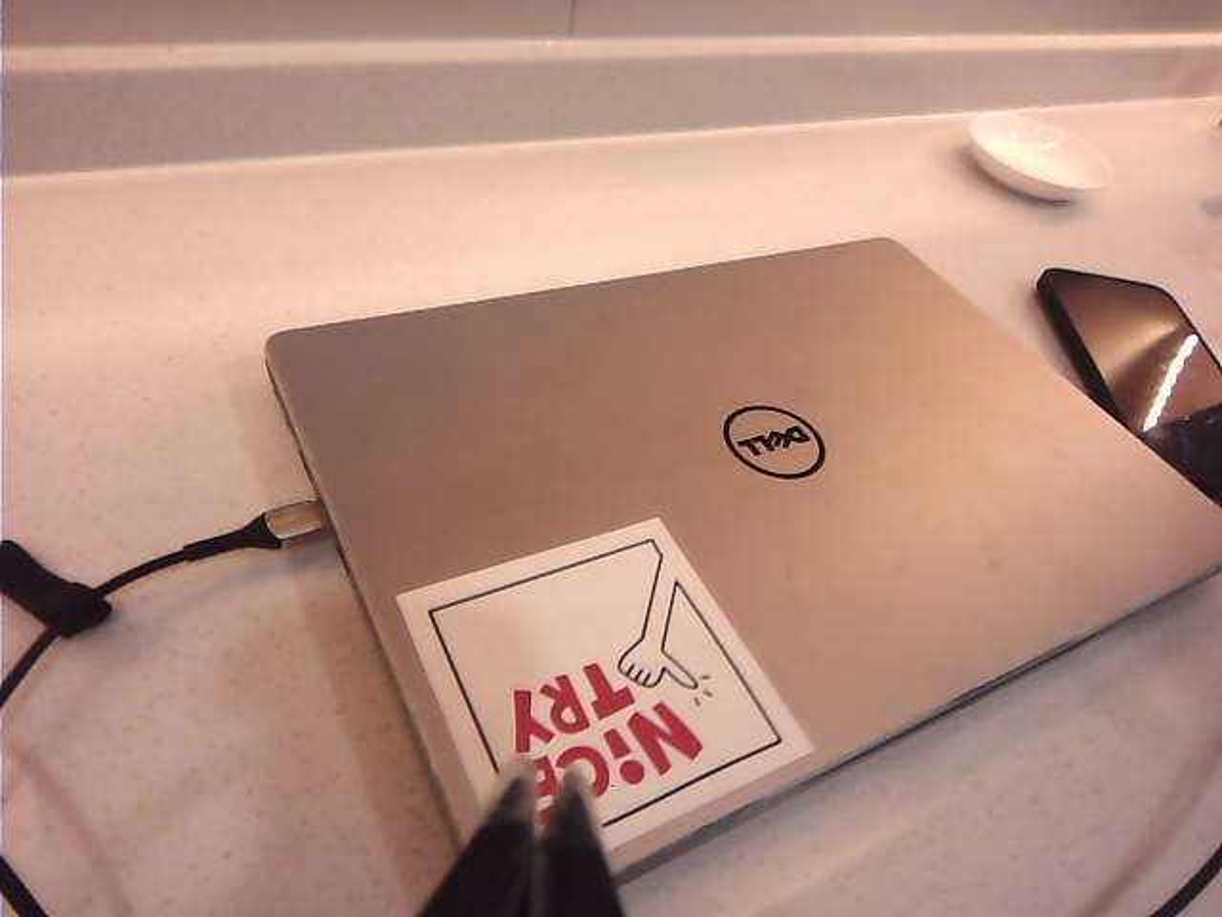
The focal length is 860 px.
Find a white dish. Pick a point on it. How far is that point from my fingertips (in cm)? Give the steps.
Where the fingertips would meet: pixel (542, 808), depth ~ 9.5 cm
White dish: pixel (1028, 153), depth ~ 62.5 cm
Ahead = object depth - fingertip depth = 62.5 - 9.5 = 53.0 cm
Right of the fingertips ~ 29.7 cm
Down from the fingertips ~ -25.8 cm
Distance = sqrt(ahead**2 + right**2 + down**2) = sqrt(53.0**2 + 29.7**2 + (-25.8)**2) = 66.0 cm
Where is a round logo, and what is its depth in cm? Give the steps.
Location: (778, 444)
Edge pixels: (724, 424), (823, 458)
Span in the image = sqrt((823 - 724)**2 + (458 - 424)**2) = 105 px
True span ~ 4.0 cm
Distance from the camera = focal length * true span / span in the image = 860 * 4.0 / 105 = 32.8 cm
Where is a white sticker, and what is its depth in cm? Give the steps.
Location: (587, 654)
Edge pixels: (457, 744), (727, 619)
Span in the image = sqrt((727 - 457)**2 + (744 - 619)**2) = 298 px
True span ~ 8.9 cm
Distance from the camera = focal length * true span / span in the image = 860 * 8.9 / 298 = 25.7 cm
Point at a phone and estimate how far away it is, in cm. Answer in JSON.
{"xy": [1142, 362], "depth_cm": 44.5}
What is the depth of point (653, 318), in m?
0.377
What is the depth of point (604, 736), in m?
0.233
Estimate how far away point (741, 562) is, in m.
0.286
